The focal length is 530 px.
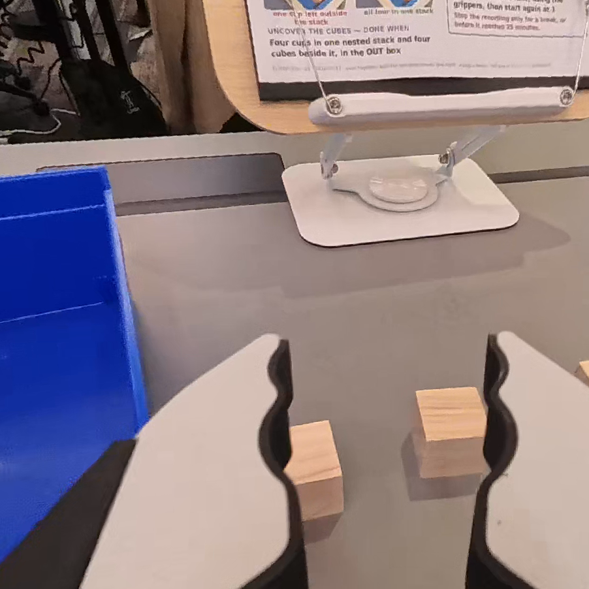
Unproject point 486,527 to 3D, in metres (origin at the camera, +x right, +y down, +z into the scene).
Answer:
(0.027, 0.033, 0.067)

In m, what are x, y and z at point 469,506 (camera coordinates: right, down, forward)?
(0.103, 0.125, 0.278)

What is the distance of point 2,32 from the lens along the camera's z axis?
11.519ft

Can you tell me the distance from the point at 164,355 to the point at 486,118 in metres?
0.31

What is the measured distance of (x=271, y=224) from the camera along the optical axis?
541 mm

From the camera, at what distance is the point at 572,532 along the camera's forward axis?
0.06 meters

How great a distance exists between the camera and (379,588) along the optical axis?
0.811 ft

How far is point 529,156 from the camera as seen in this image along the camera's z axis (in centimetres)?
64.4

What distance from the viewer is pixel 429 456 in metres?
0.28

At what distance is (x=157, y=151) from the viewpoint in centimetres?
67.6

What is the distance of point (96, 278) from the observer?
442 millimetres

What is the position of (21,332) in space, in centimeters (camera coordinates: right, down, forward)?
(-19.1, 3.6, 43.0)

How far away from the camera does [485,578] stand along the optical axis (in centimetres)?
6.2
